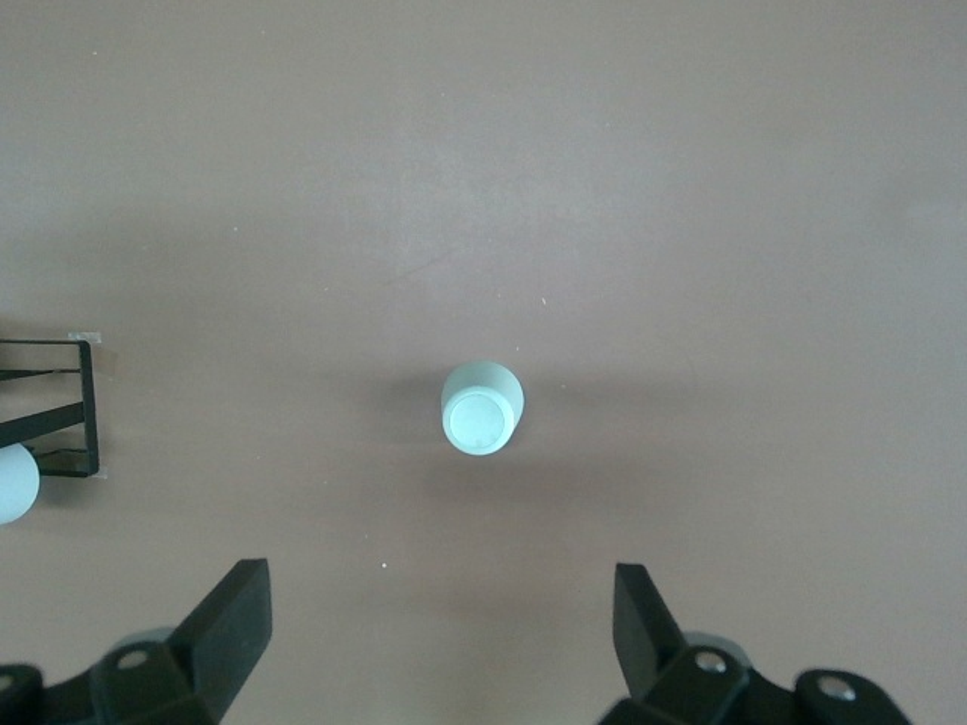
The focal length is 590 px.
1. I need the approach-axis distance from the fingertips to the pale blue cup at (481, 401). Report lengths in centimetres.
29.8 cm from the fingertips.
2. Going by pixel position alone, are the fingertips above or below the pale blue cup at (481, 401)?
The fingertips appear below the pale blue cup at (481, 401) in the picture.
